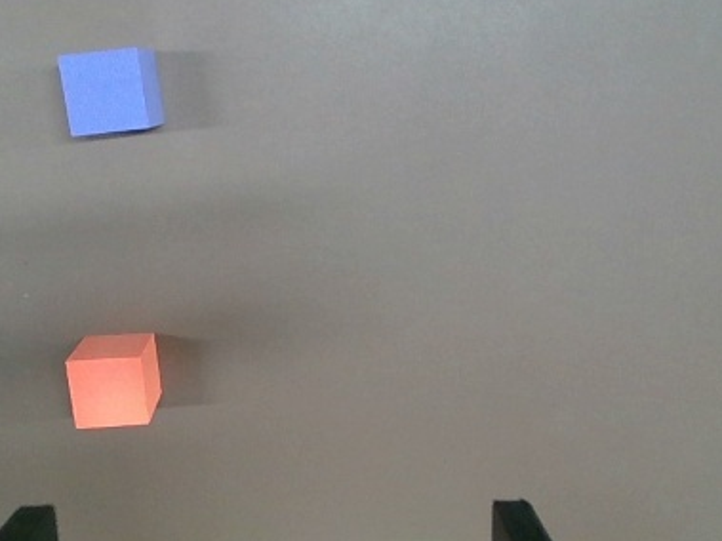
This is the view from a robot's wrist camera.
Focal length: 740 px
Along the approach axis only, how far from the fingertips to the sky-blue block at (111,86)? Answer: 40.0 centimeters
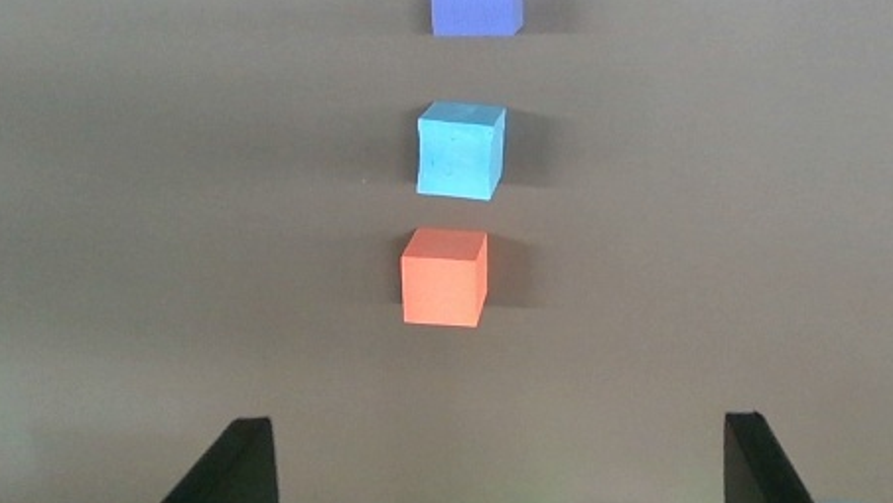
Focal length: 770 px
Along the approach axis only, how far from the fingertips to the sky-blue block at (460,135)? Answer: 42.4 centimeters
